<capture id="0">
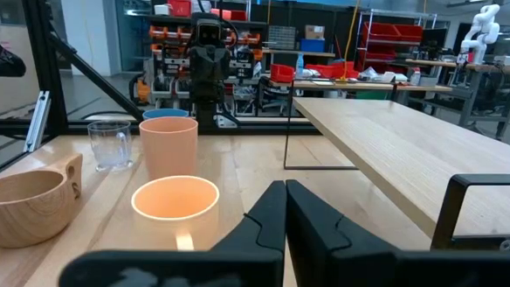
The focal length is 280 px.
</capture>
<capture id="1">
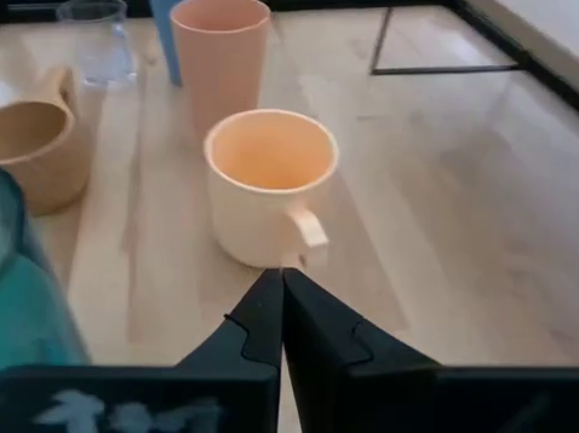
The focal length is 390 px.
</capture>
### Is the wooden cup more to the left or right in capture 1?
left

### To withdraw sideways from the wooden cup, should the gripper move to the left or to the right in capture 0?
right

